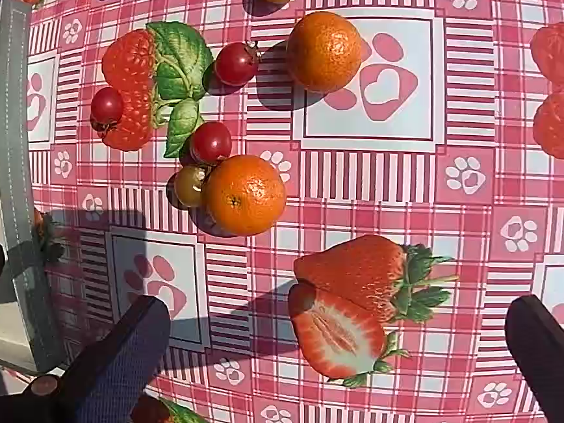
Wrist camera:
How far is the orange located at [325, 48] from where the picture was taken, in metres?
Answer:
0.163 metres.
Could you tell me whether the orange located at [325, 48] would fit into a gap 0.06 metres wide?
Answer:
Yes.
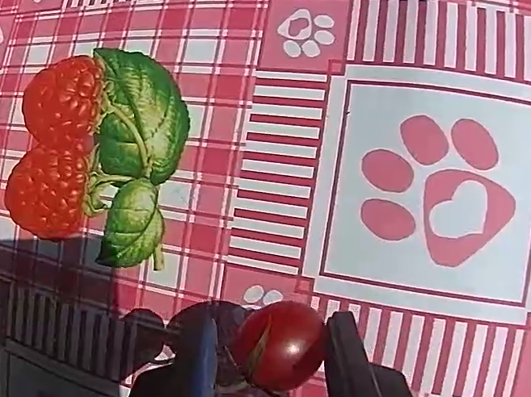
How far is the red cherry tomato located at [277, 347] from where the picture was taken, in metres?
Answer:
0.113 metres.
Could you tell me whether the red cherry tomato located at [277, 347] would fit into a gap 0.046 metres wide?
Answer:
Yes.
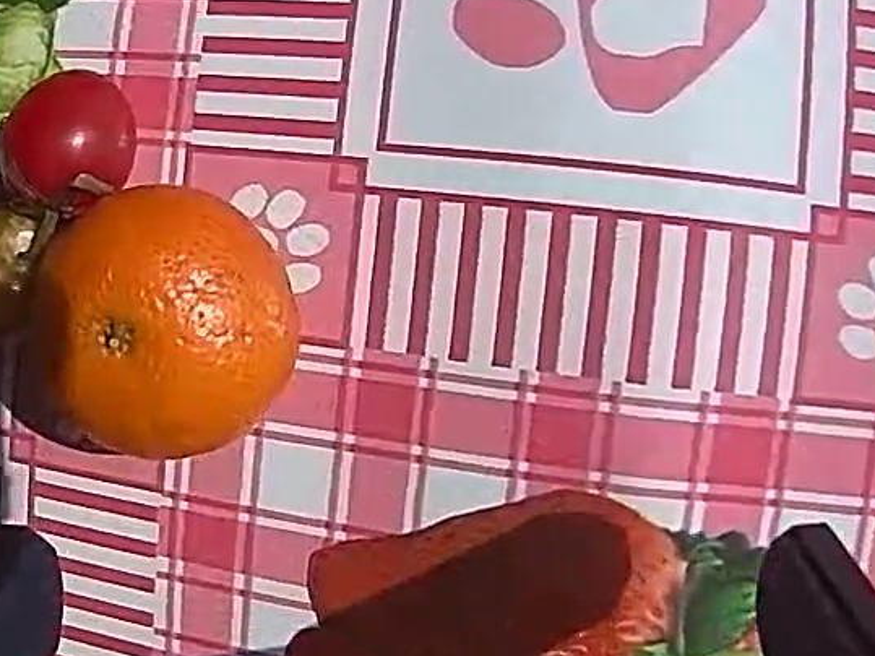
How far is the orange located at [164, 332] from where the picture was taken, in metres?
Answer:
0.127 metres.
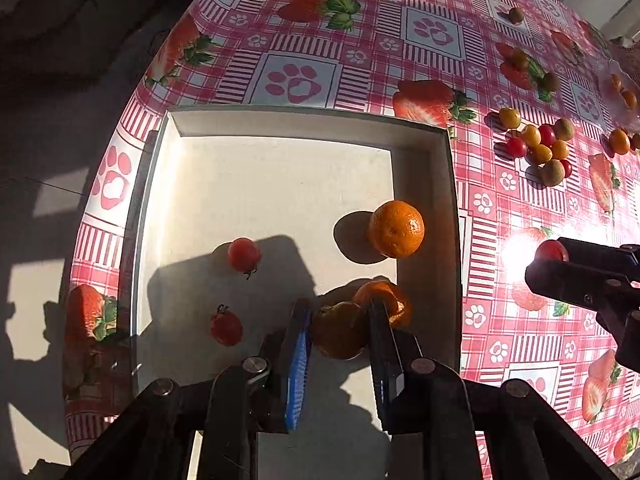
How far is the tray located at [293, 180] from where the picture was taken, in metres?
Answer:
0.225 metres.
